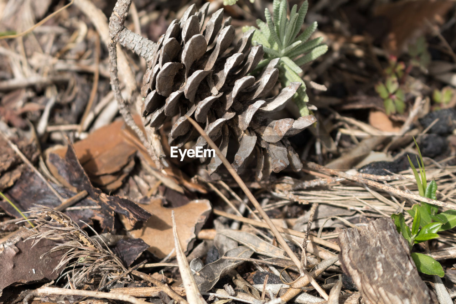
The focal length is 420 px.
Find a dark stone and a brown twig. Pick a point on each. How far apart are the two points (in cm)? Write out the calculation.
Dark stone: at (379, 168), depth ≈ 18.5 cm
Brown twig: at (279, 228), depth ≈ 17.3 cm
Gap in the image plane ≈ 5.2 cm
Depth gap = 18.5 − 17.3 = 1.2 cm
Straight-line distance = √(gap in the image plane² + depth gap²) = √(5.2² + 1.2²) = 5.3 cm
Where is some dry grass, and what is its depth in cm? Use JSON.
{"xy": [76, 249], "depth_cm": 16.4}
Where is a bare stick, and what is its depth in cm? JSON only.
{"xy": [259, 209], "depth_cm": 15.5}
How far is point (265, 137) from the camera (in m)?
0.163
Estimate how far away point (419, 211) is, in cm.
16.1
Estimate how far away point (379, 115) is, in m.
0.217
